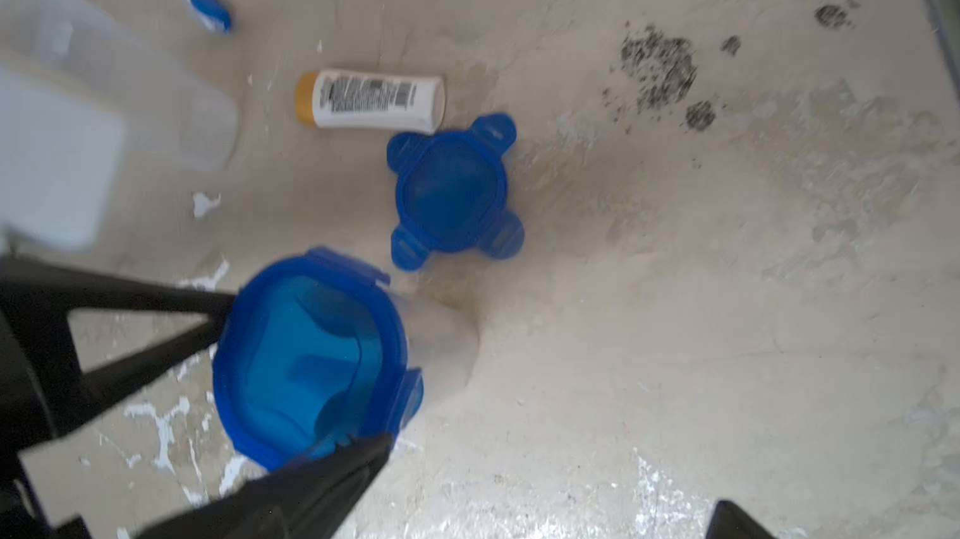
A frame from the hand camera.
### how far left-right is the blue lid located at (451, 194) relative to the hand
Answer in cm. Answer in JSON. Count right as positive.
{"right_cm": -3.3}

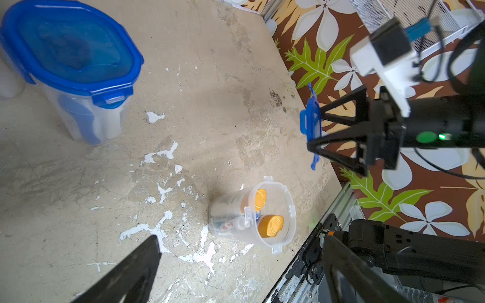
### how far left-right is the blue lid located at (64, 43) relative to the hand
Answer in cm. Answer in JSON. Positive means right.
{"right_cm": -14.2}

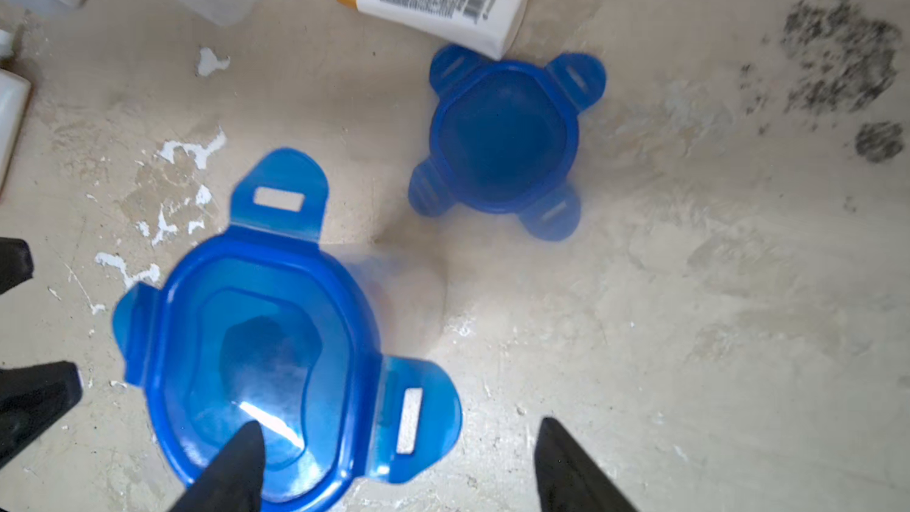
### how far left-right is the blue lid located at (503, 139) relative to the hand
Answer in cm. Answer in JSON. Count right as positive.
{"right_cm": 6.2}

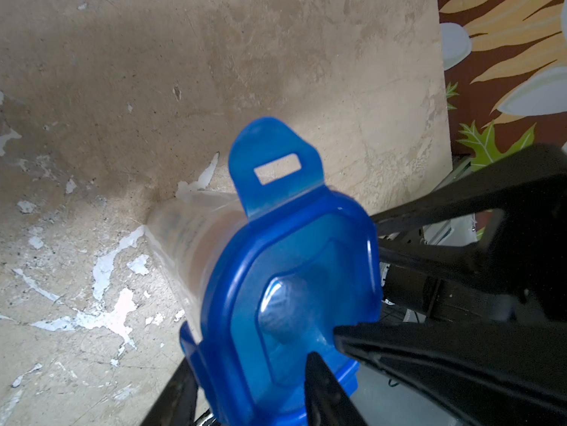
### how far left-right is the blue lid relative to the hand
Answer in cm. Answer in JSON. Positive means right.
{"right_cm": 1.5}

